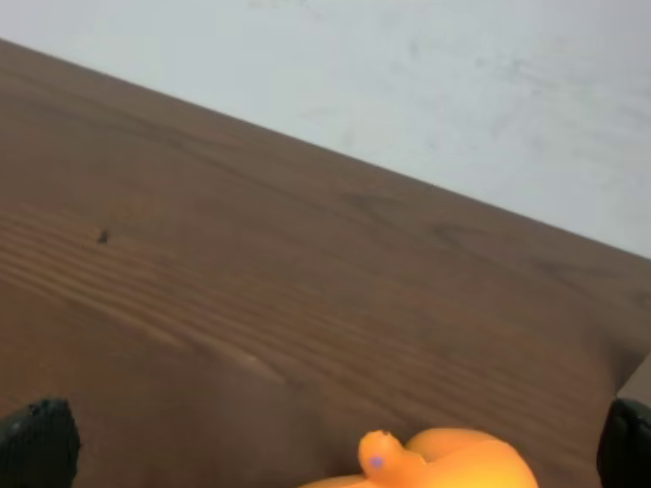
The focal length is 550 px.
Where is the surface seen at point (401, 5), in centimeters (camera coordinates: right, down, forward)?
(7.4, -23.0, 52.8)

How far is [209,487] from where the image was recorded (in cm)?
25.9

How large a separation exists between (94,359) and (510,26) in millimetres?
459

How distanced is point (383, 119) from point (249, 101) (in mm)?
150

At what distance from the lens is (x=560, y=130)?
55.8 centimetres

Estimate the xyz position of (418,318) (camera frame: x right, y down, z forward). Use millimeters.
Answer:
(69, 55, 409)

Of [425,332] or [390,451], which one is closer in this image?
[390,451]

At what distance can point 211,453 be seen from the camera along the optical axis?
27.3cm

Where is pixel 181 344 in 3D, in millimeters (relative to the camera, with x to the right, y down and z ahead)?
(-85, 59, 326)

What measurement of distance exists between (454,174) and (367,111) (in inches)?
4.63

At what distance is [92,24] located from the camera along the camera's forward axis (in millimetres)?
599

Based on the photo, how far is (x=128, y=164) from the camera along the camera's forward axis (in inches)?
18.80

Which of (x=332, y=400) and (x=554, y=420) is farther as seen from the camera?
(x=554, y=420)

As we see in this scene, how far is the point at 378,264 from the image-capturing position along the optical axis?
17.93 inches

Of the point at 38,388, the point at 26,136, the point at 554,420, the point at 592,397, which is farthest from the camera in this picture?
the point at 26,136

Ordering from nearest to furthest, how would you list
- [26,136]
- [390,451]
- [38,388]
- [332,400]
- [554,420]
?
[390,451]
[38,388]
[332,400]
[554,420]
[26,136]

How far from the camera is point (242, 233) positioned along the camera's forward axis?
17.23 inches

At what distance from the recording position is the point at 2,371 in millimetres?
279

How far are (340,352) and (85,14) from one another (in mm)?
482

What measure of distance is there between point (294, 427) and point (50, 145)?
1.089 ft

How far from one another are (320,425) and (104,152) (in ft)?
1.051

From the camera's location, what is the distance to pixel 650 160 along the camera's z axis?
1.827ft

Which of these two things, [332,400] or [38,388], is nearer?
[38,388]
